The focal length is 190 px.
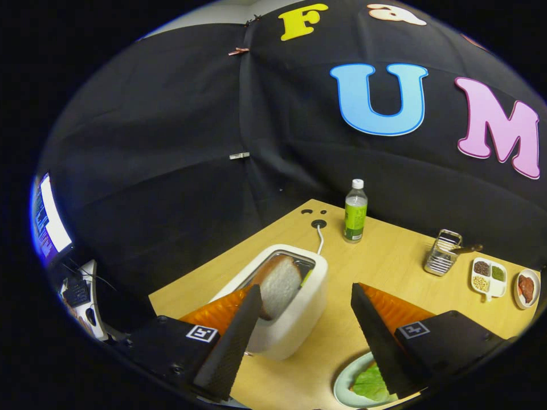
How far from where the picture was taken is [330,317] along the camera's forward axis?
30.2cm

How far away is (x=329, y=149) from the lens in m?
0.656

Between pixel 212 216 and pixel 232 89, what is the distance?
0.672 m

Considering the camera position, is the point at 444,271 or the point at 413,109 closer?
the point at 444,271

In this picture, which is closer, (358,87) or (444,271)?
(444,271)

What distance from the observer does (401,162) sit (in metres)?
0.480

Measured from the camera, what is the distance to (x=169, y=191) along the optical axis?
2.171ft

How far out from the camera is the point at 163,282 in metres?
0.691

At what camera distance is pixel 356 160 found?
0.596m

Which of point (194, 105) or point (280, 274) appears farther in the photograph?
point (194, 105)

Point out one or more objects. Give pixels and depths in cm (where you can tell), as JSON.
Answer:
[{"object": "small wire rack", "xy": [443, 252]}, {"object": "white toaster", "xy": [292, 308], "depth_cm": 19.7}, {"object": "green-labelled bottle", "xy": [355, 212], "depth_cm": 46.2}, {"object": "pale green plate", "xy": [345, 387]}, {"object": "monitor", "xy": [48, 219]}]

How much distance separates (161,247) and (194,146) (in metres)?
0.493

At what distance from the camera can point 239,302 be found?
117mm

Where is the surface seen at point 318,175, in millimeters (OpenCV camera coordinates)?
(184, -141, 750)

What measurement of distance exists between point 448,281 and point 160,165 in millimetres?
1016

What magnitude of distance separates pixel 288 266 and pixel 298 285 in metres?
0.039

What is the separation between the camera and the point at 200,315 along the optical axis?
9.4 centimetres

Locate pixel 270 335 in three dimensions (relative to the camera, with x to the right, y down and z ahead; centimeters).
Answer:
(-1.2, 16.9, 16.3)
